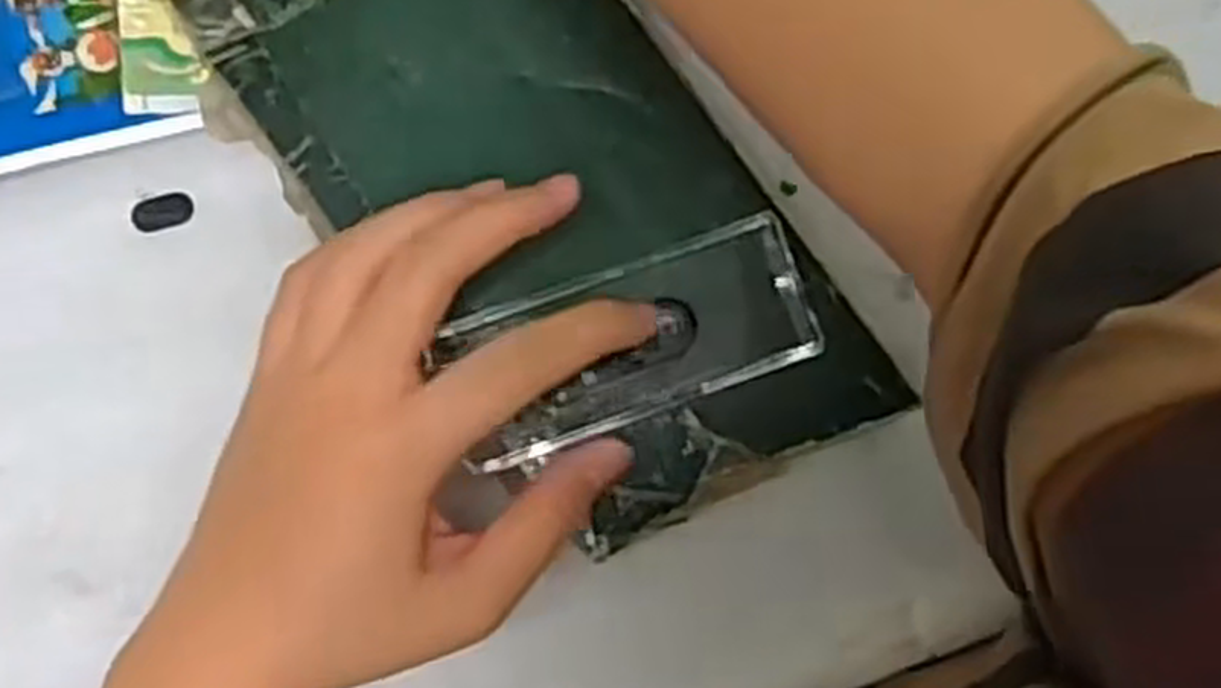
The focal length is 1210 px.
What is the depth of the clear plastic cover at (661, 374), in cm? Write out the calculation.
Edge pixels: (425, 369), (784, 234)
Physical span ≈ 10.8 cm
Span in pixels = √((784 − 425)² + (369 − 234)²) = 384 px
Distance = focal length × physical span ÷ span in pixels = 1210 × 10.8 ÷ 384 = 34.0 cm
